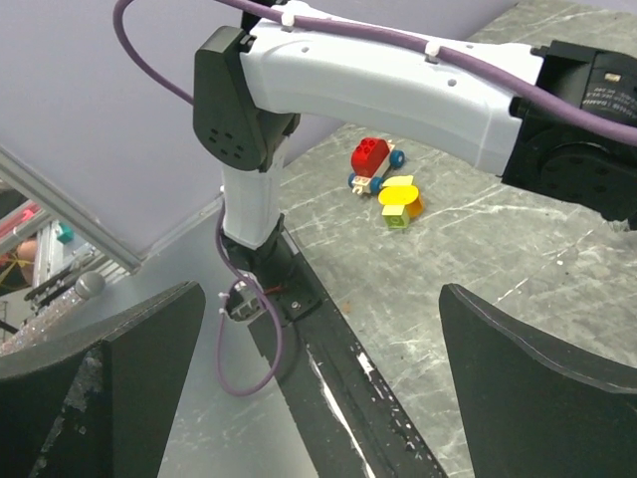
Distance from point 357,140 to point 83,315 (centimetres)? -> 63.6 centimetres.
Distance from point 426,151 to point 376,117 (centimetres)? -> 48.4 centimetres.
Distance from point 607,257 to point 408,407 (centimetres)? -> 29.0 centimetres.
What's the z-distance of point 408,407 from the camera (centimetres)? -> 48.5 centimetres.
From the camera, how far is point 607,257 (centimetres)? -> 48.7 centimetres.
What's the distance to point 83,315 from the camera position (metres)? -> 0.862 metres.
